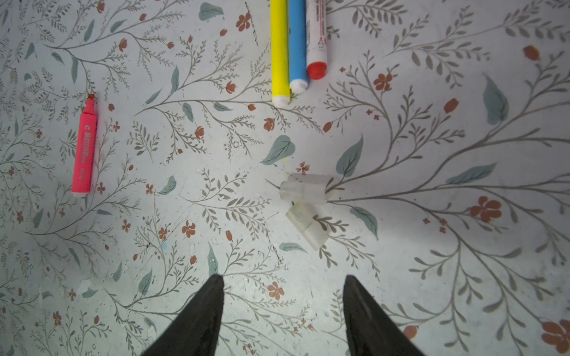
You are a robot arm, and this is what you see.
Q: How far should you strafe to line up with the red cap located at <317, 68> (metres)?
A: Best guess: 0.029 metres to the right.
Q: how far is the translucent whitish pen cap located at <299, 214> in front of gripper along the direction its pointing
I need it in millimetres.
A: Around 74 millimetres forward.
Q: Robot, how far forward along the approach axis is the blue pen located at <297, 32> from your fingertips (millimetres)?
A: Around 130 millimetres to go.
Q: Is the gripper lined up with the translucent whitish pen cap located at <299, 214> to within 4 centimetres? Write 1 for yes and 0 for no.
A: 1
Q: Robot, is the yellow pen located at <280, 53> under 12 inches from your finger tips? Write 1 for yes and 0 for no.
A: 1
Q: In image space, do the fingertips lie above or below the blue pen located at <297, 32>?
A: In the shot, the fingertips are below the blue pen located at <297, 32>.
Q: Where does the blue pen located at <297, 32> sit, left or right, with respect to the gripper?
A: Right!
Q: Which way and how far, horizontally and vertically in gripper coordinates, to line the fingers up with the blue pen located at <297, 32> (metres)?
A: The gripper should go 0.014 metres to the right and 0.110 metres up.
